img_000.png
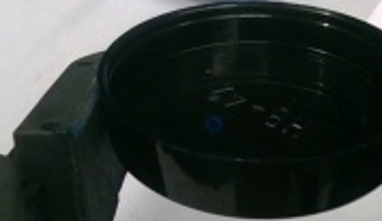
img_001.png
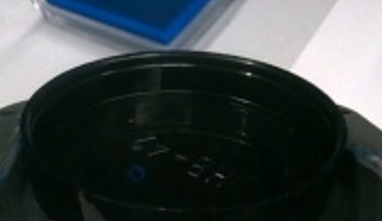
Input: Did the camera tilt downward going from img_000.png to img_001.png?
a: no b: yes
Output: a: no
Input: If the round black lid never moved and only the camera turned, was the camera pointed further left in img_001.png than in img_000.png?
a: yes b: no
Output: b: no
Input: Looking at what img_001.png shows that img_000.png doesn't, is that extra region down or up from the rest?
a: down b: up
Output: b: up
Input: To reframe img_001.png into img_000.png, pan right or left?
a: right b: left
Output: b: left
